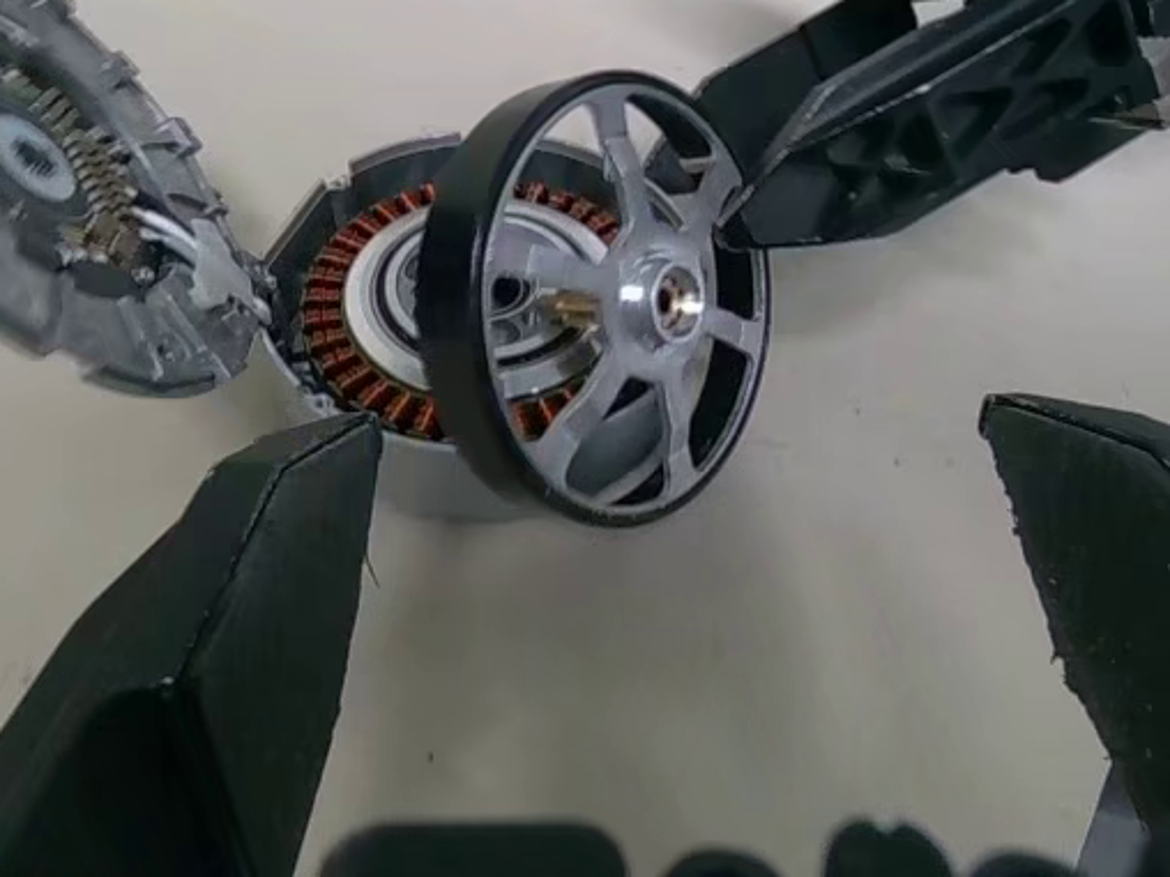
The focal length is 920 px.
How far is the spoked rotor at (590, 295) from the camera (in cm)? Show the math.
Actual size ≈ 7.3 cm
Edge pixels: (541, 89), (644, 521)
Size in pixels = √((644 − 541)² + (521 − 89)²) = 444 px
Distance from the camera = focal length × actual size / size in pixels = 920 × 7.3 / 444 = 15.1 cm
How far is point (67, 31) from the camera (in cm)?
15.8
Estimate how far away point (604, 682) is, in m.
0.16
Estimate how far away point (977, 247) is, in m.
0.24
